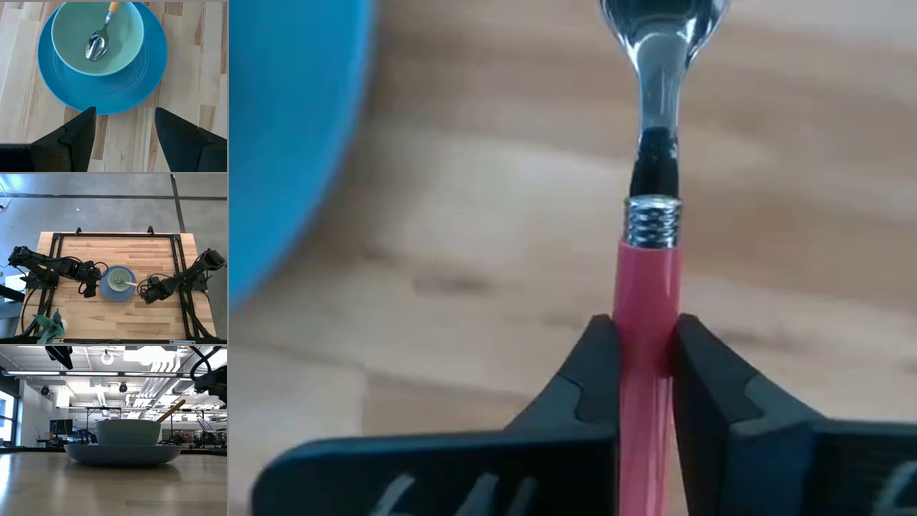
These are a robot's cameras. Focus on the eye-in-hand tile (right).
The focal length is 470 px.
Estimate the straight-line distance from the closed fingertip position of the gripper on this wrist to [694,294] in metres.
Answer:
0.058

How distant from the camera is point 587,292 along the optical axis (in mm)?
166

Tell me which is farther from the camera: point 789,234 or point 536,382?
point 536,382

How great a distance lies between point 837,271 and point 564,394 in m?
0.124

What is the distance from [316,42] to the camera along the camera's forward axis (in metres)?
0.160

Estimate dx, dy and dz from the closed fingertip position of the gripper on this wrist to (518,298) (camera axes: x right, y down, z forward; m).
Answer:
(-0.037, -0.004, 0.062)

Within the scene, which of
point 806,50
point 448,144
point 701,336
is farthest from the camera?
point 448,144

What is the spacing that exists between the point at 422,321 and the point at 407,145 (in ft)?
0.210

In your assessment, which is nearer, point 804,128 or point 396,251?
point 804,128

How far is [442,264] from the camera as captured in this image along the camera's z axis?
17.2 cm

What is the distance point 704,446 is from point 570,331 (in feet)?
0.317

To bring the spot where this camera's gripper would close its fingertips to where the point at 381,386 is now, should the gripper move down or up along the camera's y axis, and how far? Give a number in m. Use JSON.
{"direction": "down", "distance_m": 0.031}

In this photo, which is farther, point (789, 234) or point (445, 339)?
point (445, 339)

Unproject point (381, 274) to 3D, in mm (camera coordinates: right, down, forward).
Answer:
(-70, 6, 176)

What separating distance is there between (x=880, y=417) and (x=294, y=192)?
0.704ft

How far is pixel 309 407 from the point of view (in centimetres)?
18.9

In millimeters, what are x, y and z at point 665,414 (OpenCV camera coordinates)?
(20, 34, 99)

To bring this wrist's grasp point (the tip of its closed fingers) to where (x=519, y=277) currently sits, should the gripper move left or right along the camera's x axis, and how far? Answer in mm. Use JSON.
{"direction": "left", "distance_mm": 36}

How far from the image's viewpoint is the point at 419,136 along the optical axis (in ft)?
0.543

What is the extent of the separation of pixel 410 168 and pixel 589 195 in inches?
2.53

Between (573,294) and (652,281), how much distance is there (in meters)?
0.073

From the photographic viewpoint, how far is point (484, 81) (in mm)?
159

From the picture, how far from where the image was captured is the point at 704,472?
7.5 cm

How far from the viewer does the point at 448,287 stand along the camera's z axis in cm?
17.3

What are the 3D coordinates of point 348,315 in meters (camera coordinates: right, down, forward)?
(-0.084, 0.022, 0.180)

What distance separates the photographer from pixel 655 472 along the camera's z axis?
101 mm

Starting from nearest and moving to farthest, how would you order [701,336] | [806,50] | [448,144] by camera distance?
[701,336]
[806,50]
[448,144]
